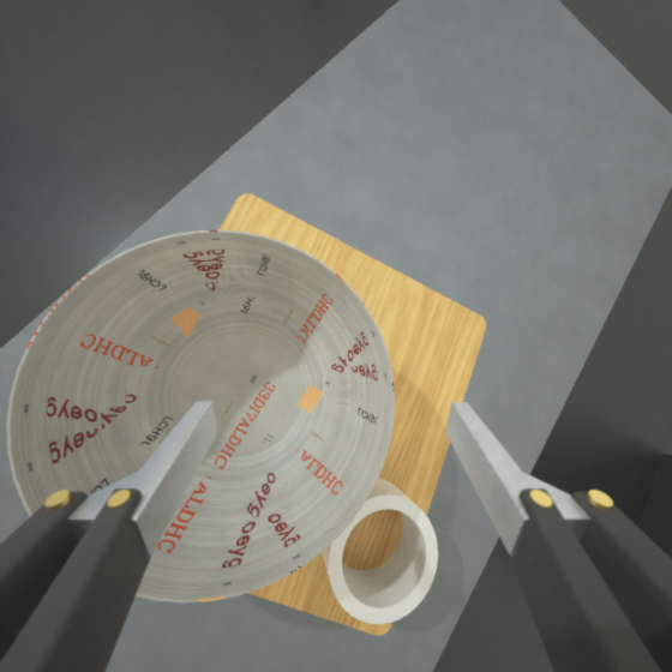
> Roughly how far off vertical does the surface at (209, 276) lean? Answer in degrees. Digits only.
30
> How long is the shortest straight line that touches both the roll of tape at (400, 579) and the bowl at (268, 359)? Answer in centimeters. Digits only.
3.0
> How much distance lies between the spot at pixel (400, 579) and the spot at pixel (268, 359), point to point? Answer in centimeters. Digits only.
23.8
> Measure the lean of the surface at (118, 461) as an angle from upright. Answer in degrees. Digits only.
36
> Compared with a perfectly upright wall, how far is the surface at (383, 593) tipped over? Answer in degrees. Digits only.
0
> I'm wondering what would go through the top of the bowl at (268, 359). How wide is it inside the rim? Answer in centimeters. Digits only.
23.4
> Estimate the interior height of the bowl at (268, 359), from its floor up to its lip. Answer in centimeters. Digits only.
9.5
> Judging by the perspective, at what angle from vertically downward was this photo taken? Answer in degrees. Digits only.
15
